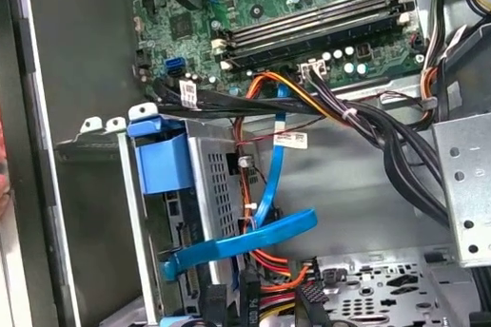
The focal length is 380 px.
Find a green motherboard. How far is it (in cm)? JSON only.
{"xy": [242, 0], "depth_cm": 33.3}
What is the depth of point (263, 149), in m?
0.341
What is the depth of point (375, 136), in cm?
24.1
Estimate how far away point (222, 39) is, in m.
0.321
